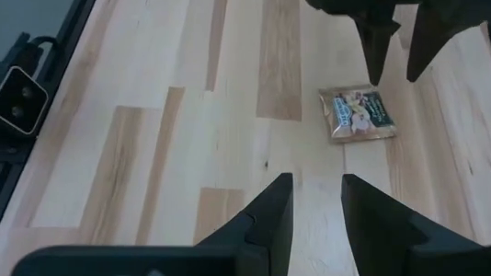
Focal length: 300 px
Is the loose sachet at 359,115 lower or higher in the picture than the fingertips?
higher
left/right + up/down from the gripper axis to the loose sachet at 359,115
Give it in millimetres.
right: 63 millimetres and down: 38 millimetres
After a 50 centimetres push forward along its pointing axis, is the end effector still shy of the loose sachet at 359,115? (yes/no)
no
